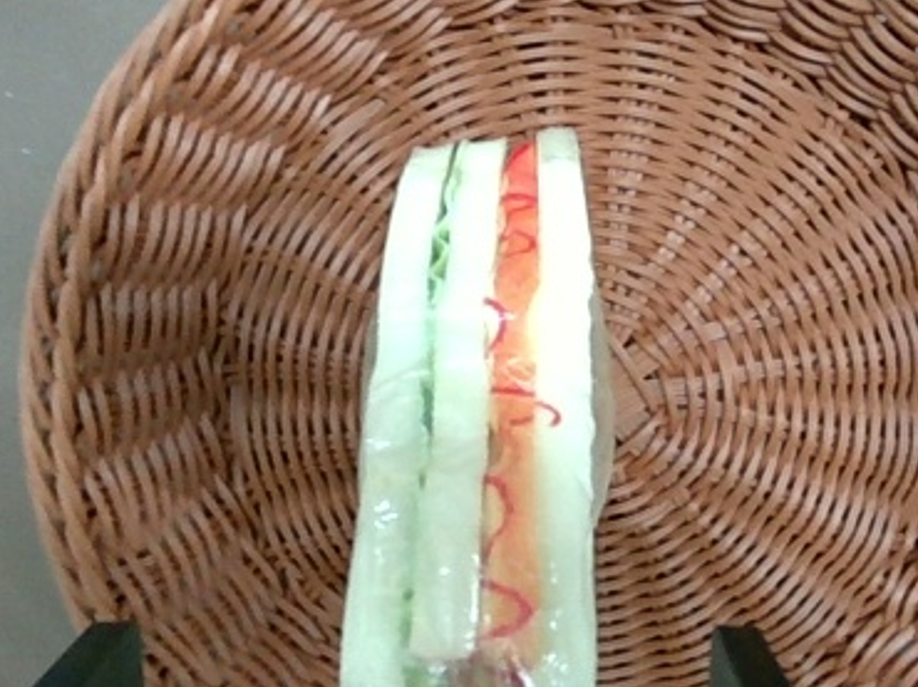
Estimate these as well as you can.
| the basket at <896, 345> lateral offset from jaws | Right by 0.126 meters |
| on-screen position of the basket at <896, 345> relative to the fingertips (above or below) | Above |
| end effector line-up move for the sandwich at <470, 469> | Right by 0.005 meters, then up by 0.019 meters |
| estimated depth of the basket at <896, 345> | 0.277 meters |
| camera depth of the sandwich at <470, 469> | 0.195 meters |
